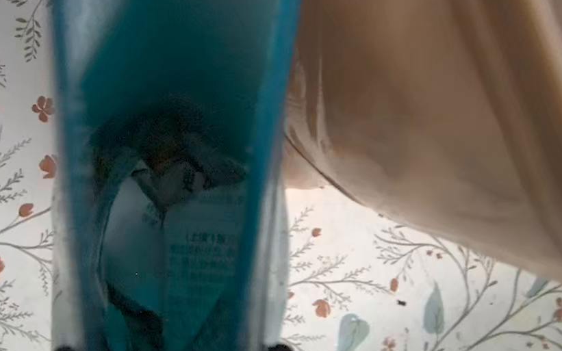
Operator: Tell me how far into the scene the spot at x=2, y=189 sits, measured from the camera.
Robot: 288 mm
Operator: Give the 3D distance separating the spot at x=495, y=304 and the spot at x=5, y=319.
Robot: 332 mm
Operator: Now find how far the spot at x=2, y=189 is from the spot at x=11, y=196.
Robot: 9 mm
